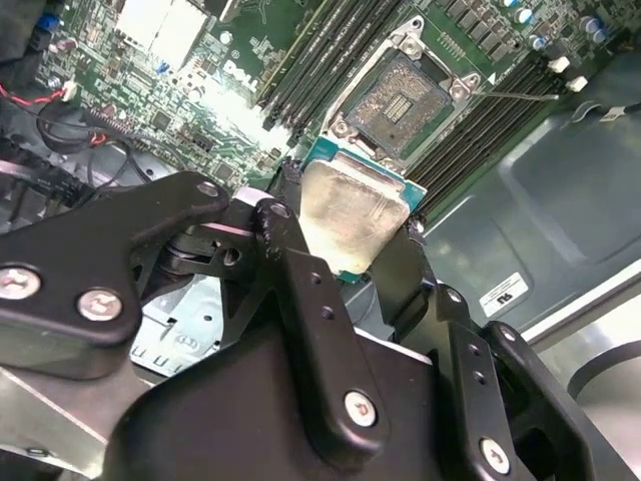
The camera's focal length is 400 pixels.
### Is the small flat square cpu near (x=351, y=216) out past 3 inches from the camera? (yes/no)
yes

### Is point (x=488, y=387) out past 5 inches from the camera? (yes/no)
no

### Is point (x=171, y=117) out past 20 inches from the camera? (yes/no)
no

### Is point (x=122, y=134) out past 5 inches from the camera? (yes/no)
yes

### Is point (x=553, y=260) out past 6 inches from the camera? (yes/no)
yes

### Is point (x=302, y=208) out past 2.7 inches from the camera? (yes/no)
yes

